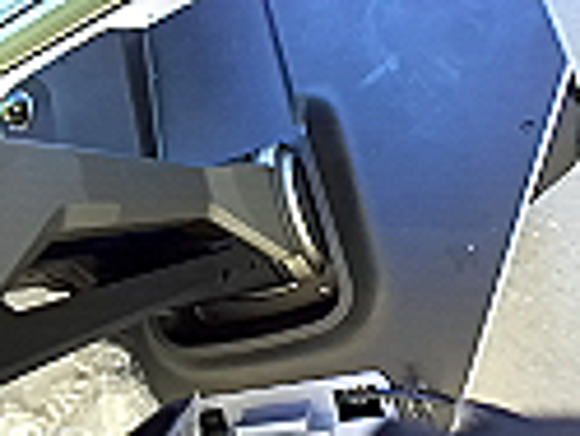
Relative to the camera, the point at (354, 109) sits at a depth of 39.8 centimetres.
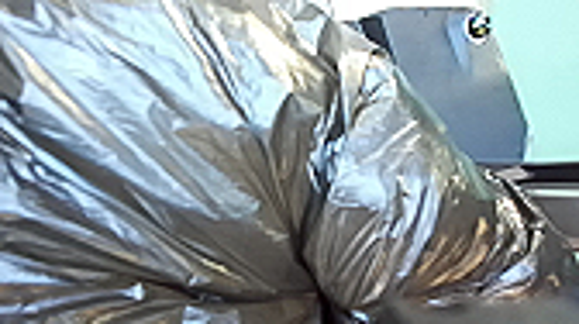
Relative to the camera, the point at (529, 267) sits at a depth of 13.2 centimetres.
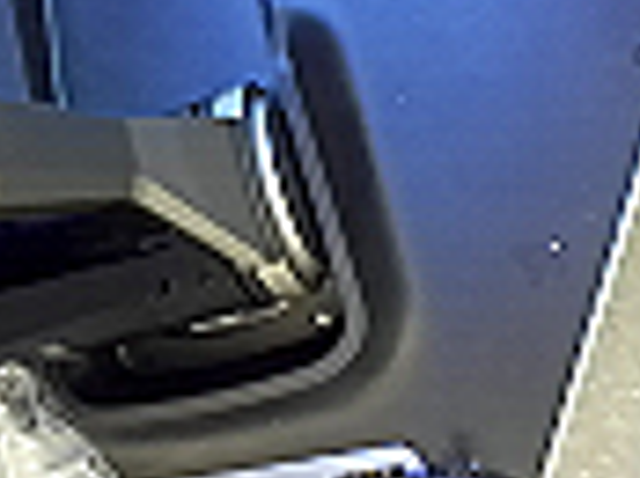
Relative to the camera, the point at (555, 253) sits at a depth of 37.0 centimetres.
